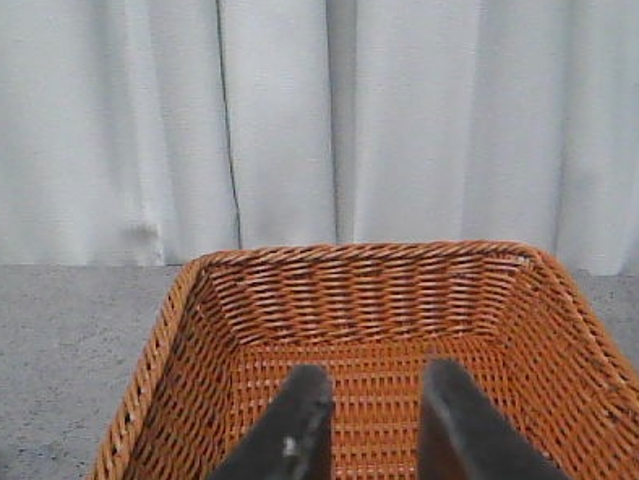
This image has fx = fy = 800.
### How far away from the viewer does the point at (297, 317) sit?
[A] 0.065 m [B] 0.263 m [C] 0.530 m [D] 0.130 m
C

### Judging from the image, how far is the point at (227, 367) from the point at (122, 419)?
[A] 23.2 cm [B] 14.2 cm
B

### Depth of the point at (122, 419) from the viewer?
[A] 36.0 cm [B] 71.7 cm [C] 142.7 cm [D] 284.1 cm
A

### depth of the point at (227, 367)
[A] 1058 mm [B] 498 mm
B

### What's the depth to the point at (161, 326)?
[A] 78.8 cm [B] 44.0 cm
B

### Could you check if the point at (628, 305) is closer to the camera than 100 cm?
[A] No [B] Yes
B

